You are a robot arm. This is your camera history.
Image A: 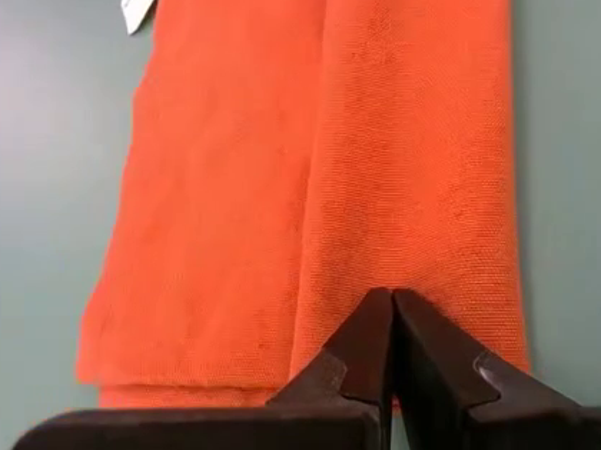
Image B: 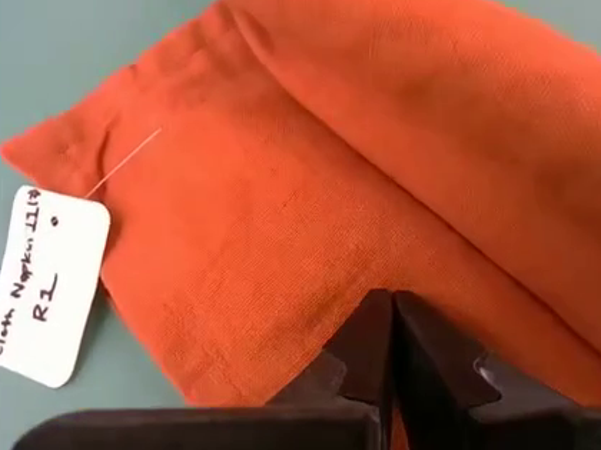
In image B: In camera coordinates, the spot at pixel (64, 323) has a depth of 14 cm.
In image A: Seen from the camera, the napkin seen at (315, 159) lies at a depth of 13 cm.
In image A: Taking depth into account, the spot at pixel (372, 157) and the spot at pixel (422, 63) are 3 cm apart.
